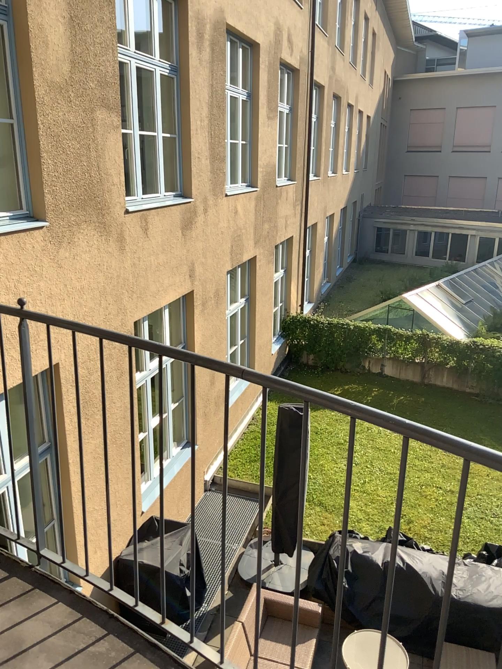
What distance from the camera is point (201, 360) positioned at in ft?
5.02

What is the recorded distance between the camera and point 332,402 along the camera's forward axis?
121 centimetres

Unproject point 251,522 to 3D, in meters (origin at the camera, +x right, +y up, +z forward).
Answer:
(0.00, -0.51, 1.50)

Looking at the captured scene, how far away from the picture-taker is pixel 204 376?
1.51 m

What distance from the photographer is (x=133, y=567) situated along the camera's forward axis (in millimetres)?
1893

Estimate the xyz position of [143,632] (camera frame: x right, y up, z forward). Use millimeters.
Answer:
(-360, -998, 1849)

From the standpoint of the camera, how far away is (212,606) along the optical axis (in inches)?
65.6

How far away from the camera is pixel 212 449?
60.4 inches

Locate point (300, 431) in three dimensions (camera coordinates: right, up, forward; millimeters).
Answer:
(118, -240, 1350)

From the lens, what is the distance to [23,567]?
214 cm

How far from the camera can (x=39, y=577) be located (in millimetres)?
2088

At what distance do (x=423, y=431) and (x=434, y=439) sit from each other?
39 mm

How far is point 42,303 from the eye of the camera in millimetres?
4926

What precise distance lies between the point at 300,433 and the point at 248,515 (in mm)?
320
